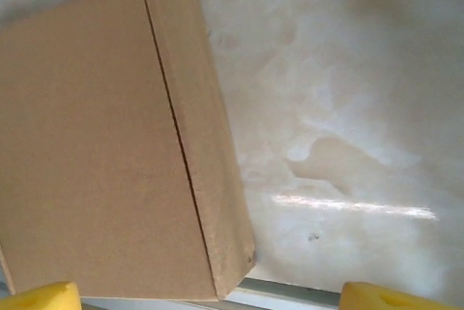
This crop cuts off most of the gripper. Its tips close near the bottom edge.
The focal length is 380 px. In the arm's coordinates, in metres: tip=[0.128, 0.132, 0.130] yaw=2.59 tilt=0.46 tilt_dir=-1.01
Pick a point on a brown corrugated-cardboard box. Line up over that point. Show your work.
Brown corrugated-cardboard box: pixel (86, 109)
Going straight down, the gripper lands at: (300, 171)
Gap right in the picture ≈ -0.094 m
Gap up in the picture ≈ 0.034 m
Picture right, in the arm's axes = (cos(yaw), sin(yaw)) = (cos(2.59), sin(2.59)) = (-0.852, 0.524)
Picture up, in the arm's axes = (-sin(yaw), cos(yaw)) = (-0.524, -0.852)
Move = gap right · picture right + gap up · picture up = -0.094 · (-0.852, 0.524) + 0.034 · (-0.524, -0.852) = (0.062, -0.078) m
New position = tip + move = (0.128, 0.132) + (0.062, -0.078) = (0.190, 0.054) m
Length of the move = √(0.062² + (-0.078)²) = 0.100 m
Lined up before the move (within 0.02 m)? 0.100 ≥ 0.02, so no
